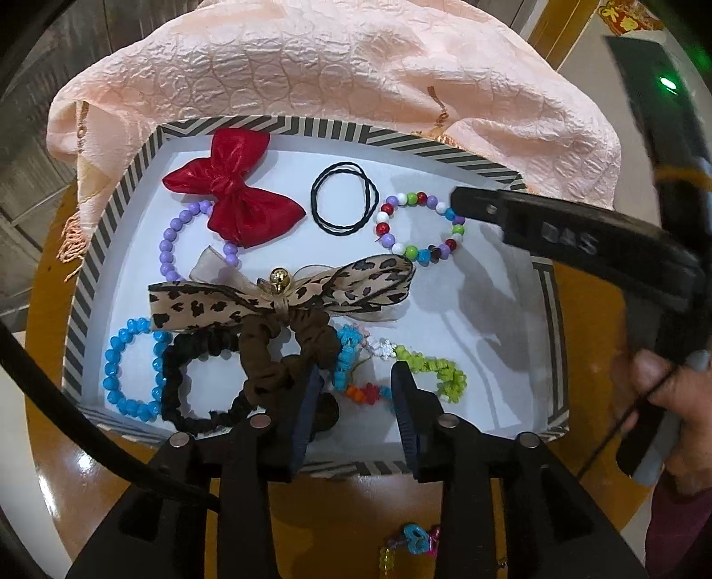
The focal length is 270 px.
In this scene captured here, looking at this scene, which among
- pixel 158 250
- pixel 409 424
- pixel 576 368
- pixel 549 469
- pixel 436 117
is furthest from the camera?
pixel 436 117

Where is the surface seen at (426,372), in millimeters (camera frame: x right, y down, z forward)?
(43, 46, 163)

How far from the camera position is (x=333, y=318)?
16.4cm

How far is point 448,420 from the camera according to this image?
77 millimetres

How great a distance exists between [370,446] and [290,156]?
0.719 feet

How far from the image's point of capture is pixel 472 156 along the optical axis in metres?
0.196

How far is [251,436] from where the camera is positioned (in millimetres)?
69

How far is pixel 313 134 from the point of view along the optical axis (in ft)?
0.612

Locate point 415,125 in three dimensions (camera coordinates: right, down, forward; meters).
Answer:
(0.061, -0.180, 0.238)

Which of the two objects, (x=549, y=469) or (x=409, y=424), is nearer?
(x=549, y=469)

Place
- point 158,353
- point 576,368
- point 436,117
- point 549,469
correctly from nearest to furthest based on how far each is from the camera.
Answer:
point 549,469 → point 158,353 → point 576,368 → point 436,117

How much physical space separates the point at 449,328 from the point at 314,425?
0.349ft

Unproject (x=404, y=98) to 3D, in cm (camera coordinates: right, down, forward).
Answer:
(4.5, -18.8, 20.3)

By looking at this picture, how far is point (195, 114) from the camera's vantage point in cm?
17.0

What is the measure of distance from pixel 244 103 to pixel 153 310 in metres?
0.192

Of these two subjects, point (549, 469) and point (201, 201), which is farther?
point (201, 201)

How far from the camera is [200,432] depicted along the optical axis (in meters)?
0.119

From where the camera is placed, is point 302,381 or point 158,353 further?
point 158,353

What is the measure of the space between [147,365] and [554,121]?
16.04 inches

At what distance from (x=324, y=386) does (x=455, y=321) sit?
0.097 metres

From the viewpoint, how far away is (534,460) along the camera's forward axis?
2.18 inches

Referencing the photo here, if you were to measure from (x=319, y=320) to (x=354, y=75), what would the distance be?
19.7cm

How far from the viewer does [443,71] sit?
0.609 feet
